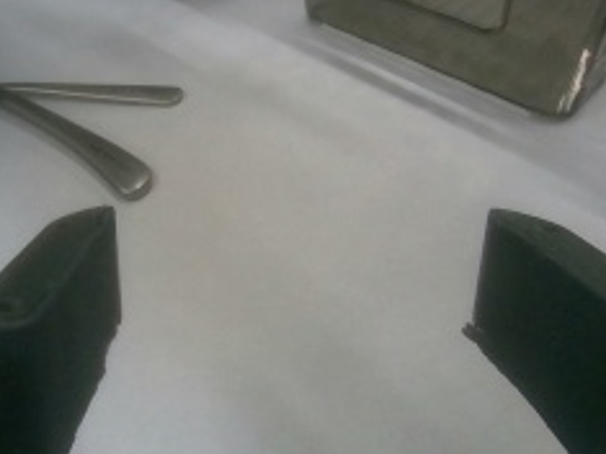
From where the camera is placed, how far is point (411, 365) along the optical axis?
186 millimetres

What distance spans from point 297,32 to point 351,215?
13.1 cm

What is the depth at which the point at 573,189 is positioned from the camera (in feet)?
0.739

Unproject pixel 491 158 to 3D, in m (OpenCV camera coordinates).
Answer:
(0.077, -0.028, 0.238)

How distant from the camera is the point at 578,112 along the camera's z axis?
251mm

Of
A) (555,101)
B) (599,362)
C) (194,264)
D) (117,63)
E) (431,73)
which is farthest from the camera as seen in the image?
(117,63)

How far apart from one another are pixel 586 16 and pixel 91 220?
19.5 cm

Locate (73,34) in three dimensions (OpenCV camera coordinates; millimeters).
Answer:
(-140, -117, 324)

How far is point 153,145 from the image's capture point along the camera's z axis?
0.258 metres

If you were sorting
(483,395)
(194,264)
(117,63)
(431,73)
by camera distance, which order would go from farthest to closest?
(117,63) > (431,73) > (194,264) > (483,395)

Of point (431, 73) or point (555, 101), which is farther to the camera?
point (431, 73)

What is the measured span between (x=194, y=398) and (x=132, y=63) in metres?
0.197

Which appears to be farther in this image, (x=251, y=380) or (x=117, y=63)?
(x=117, y=63)

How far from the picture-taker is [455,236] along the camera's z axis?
8.49 inches

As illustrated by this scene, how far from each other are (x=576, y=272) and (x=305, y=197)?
158mm

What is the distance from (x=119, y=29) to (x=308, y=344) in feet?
0.766

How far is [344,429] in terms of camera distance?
0.574ft

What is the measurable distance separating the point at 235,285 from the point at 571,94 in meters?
0.155

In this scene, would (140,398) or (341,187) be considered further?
(341,187)

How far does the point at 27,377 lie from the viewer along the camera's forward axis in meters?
0.064

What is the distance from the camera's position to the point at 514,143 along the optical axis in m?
0.243

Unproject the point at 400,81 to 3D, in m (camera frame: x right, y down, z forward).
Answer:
(0.046, -0.070, 0.273)

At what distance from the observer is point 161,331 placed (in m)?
0.199
